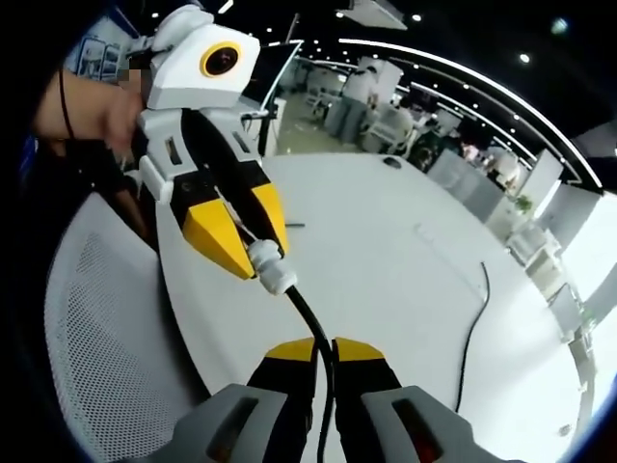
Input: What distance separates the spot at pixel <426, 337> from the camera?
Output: It's about 29.1 cm away.
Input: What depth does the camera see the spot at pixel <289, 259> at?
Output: I'd estimate 34.1 cm.
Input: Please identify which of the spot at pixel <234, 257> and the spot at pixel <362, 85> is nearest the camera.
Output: The spot at pixel <234, 257> is nearer the lens.
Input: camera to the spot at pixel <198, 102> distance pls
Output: About 10.1 cm.
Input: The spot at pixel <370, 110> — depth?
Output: 271.0 cm from the camera.
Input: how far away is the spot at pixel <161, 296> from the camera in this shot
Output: Close to 23.2 cm.
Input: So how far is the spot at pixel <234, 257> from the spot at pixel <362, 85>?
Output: My estimate is 345.6 cm.
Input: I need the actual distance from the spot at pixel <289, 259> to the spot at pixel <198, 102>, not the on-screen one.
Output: It's about 27.6 cm.
